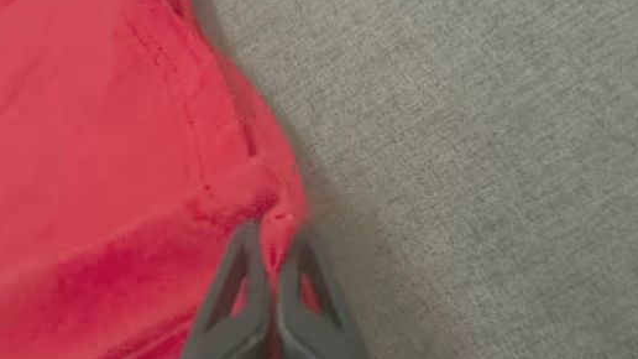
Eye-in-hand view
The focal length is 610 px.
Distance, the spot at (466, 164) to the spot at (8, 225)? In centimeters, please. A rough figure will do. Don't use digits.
sixteen centimetres

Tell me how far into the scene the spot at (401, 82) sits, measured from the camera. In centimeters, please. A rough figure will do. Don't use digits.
sixteen centimetres

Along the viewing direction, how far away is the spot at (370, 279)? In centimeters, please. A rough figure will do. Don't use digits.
fourteen centimetres

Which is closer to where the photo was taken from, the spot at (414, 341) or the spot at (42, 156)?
the spot at (414, 341)

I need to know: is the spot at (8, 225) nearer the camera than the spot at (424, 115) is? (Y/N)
N

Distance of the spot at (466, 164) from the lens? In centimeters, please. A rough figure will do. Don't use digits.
fourteen centimetres

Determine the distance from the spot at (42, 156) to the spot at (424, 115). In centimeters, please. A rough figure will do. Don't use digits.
fourteen centimetres

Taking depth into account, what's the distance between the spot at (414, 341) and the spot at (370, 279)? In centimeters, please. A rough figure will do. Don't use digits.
two centimetres

